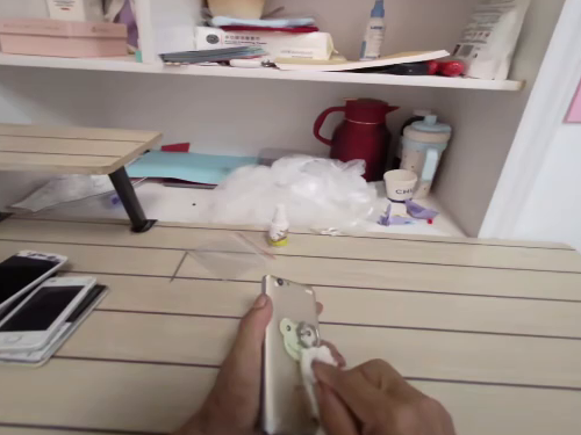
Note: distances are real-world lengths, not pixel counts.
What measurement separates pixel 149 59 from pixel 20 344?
0.461m

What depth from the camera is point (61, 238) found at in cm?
60.7

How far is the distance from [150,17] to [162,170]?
1.606ft

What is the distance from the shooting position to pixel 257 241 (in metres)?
0.618

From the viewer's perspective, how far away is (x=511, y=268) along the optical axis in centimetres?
58.6

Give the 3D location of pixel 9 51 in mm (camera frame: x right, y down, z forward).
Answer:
(-465, -354, 535)

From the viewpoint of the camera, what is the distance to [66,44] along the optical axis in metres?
0.513

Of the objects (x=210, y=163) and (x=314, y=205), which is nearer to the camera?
(x=314, y=205)

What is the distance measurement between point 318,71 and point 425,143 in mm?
349

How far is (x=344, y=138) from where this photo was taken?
31.93 inches

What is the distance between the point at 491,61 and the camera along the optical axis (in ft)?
1.559

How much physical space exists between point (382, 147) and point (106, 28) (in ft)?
2.120

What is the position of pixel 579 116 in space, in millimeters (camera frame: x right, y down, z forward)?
(422, -190, 498)

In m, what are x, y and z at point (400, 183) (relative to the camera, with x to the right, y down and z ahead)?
(0.232, -0.094, 0.775)

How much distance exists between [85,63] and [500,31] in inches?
25.54

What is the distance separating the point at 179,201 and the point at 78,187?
0.694 ft

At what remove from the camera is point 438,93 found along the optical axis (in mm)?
799

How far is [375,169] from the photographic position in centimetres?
84.4

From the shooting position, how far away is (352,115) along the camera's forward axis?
76.9 centimetres

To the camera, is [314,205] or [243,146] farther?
[243,146]
